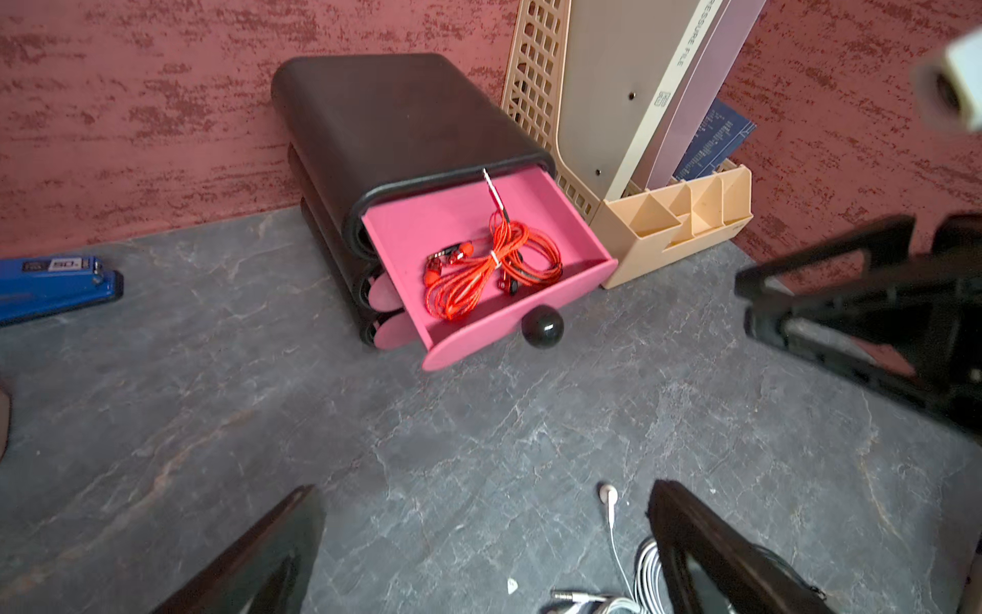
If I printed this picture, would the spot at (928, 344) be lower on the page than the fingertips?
no

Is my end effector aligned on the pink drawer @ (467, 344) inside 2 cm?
no

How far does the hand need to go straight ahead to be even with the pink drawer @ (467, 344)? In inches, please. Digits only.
5.1

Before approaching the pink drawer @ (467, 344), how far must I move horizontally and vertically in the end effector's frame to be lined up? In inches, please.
left by 0.5, then down by 1.5

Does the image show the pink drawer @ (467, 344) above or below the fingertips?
above

